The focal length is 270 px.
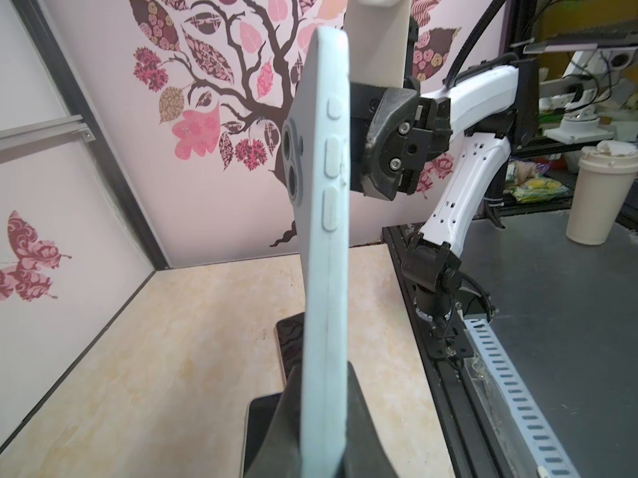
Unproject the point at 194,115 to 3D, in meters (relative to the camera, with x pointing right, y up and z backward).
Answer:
(-0.317, 0.296, -0.671)

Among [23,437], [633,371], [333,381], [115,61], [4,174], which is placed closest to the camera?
[333,381]

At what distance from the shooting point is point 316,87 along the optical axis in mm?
78

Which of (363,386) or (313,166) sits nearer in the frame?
(313,166)

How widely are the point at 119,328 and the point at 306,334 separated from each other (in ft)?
2.554

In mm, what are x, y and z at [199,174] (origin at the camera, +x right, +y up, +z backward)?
(-336, 173, -748)

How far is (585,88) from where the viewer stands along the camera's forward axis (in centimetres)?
57.0

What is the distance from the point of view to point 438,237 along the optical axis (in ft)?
1.405

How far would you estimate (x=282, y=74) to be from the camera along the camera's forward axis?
2.016 feet

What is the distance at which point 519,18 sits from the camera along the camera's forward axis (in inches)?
20.54

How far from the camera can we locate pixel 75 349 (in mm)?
619

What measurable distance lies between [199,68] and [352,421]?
75.2 centimetres

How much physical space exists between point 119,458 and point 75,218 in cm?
53.4

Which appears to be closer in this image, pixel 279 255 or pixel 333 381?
pixel 333 381

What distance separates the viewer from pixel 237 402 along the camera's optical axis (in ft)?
1.478

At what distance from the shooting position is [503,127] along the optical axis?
0.405 m

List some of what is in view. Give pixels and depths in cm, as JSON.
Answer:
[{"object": "case", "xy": [325, 207], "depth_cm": 7.0}]

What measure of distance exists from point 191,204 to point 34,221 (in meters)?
0.328
